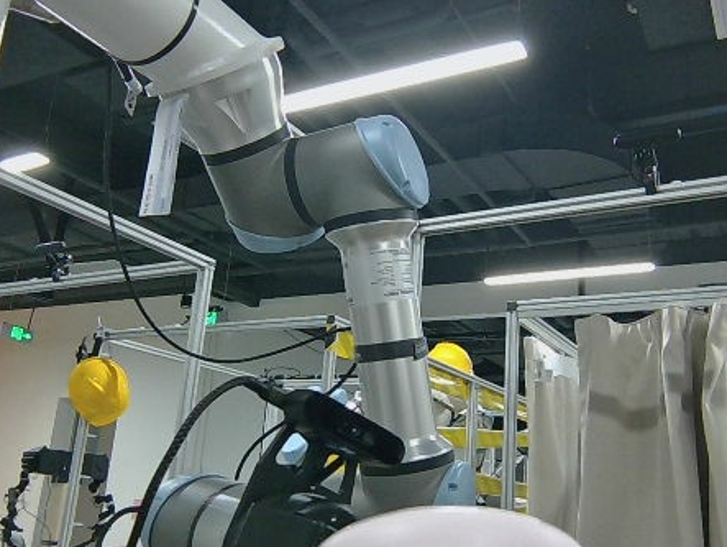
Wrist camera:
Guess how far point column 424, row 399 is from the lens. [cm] 79.6 cm
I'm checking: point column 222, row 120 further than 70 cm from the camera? yes
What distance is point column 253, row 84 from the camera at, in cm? 87.0 cm
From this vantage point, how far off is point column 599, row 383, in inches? 78.5 in
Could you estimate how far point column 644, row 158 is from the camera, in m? 1.453 m
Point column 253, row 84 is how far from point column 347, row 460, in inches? 18.6 in
